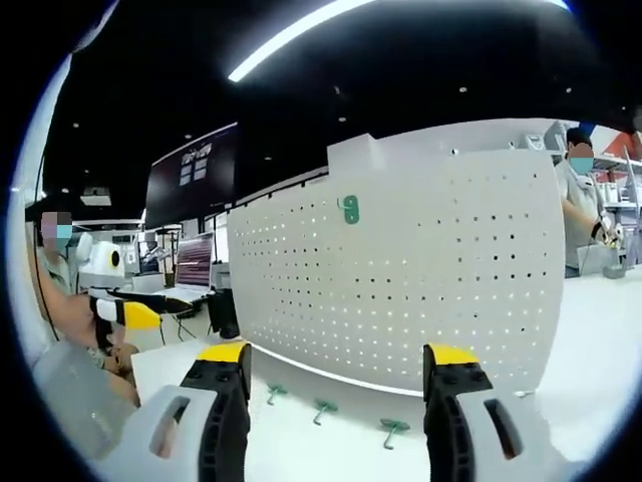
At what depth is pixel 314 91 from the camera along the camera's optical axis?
2.051m

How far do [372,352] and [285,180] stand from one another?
168.22 inches

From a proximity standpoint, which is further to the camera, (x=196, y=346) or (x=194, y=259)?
(x=194, y=259)

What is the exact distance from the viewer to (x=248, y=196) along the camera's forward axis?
15.959 feet

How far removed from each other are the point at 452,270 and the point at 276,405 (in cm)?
34.9

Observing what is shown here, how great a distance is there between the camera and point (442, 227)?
253 millimetres

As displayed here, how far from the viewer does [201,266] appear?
0.747 m

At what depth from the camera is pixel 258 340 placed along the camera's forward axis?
0.496m

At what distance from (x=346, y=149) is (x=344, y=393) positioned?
3.120 m

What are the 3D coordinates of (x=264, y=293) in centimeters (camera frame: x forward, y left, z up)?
(46.0, 15.6, -10.8)

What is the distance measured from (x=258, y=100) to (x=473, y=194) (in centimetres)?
281.0

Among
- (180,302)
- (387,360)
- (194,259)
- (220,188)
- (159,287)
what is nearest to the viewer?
(180,302)

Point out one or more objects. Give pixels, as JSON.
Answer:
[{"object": "mask", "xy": [582, 164]}]

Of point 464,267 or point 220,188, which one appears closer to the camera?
point 464,267

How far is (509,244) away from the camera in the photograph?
0.202m

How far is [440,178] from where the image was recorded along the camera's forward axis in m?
0.249

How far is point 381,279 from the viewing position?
306 millimetres

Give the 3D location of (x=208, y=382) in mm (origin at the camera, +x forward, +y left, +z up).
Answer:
(57, 46, -50)
